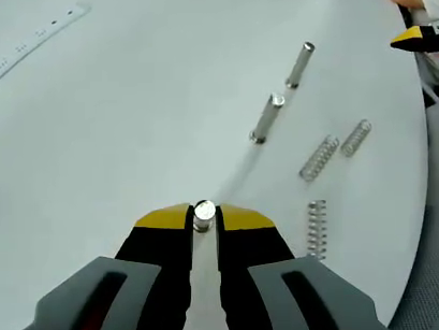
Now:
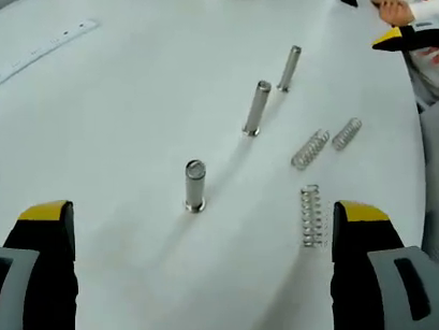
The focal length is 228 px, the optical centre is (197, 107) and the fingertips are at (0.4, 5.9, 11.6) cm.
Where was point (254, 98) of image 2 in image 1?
[265, 111]
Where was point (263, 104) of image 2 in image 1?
[274, 117]
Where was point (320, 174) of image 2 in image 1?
[327, 186]
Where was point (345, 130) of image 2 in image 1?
[354, 135]
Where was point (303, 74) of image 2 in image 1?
[312, 67]
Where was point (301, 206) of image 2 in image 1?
[308, 223]
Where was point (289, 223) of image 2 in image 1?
[296, 239]
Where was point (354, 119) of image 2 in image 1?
[364, 122]
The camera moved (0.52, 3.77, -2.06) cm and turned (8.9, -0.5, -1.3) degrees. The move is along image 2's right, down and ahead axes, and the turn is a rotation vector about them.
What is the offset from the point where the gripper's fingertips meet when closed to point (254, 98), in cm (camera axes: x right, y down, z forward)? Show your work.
Same point in image 1: (265, 111)
Lens distortion: small
Without the rotation = (265, 111) rotated by (-8.9, 0.5, 1.3) degrees = (268, 148)
Parallax in y = 148 - 98 = 50 px
Pixels from centre = 148 - 107 = 41 px
Depth = (focal length * move down - pixels from centre * move ahead) / parallax = (228 * 3.77 - 41 * (-2.06)) / 50 = (859.56 - (-84.46)) / 50 = 944.02 / 50 = 18.9 cm
Right of the camera: about 4.9 cm
Down from the camera: about -0.8 cm
Offset = (right, down, depth) - fingertips = (4.9, -0.8, 18.9) - (0.4, 5.9, 11.6) = (4.5, -6.7, 7.3) cm
Between the fingers? no
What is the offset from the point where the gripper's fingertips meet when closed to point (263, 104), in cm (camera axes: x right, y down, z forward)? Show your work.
Same point in image 1: (274, 117)
Lens distortion: small
Without the rotation = (274, 117) rotated by (-8.9, 0.5, 1.3) degrees = (277, 155)
Parallax in y = 155 - 104 = 51 px
Pixels from centre = 155 - 107 = 48 px
Depth = (focal length * move down - pixels from centre * move ahead) / parallax = (228 * 3.77 - 48 * (-2.06)) / 51 = (859.56 - (-98.88)) / 51 = 958.44 / 51 = 18.8 cm
Right of the camera: about 5.6 cm
Down from the camera: about -0.2 cm
Offset = (right, down, depth) - fingertips = (5.6, -0.2, 18.8) - (0.4, 5.9, 11.6) = (5.2, -6.1, 7.2) cm
Between the fingers? no
